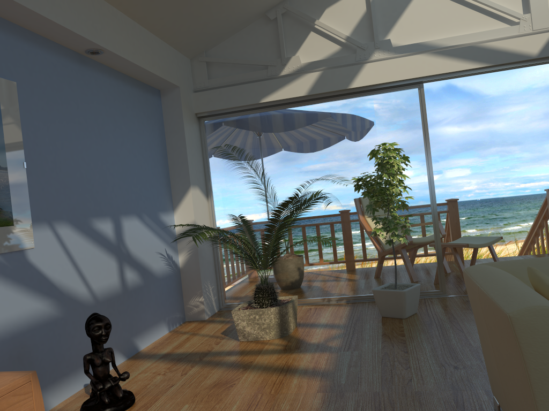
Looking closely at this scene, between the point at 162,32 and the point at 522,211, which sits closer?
the point at 162,32

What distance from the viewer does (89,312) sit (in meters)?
3.10

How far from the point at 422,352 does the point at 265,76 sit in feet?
9.58

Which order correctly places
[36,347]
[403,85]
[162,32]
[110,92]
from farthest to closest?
[403,85]
[162,32]
[110,92]
[36,347]

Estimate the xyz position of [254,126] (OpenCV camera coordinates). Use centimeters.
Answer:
(-20, -79, 473)

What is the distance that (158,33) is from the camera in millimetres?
4046

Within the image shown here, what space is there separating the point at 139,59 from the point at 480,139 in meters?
8.63

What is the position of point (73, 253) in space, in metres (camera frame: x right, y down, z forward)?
(-1.27, 0.31, 3.01)

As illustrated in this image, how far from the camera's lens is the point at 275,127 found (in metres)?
4.68

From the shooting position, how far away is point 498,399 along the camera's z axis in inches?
76.8

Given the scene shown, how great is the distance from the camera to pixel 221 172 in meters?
4.82

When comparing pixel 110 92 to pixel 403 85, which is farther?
pixel 403 85

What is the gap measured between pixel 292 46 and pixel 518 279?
3.39 m

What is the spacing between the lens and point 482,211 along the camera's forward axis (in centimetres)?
1038

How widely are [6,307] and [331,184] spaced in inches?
117

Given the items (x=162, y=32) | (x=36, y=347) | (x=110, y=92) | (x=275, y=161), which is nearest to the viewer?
(x=36, y=347)

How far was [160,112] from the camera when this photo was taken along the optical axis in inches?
175

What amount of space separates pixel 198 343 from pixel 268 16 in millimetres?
3085

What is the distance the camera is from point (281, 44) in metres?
4.57

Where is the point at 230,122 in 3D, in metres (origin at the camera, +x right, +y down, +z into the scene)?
(-0.44, -0.83, 4.79)

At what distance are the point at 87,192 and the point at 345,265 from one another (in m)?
2.46

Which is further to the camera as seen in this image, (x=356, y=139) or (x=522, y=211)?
(x=522, y=211)

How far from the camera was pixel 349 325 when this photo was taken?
12.2 ft
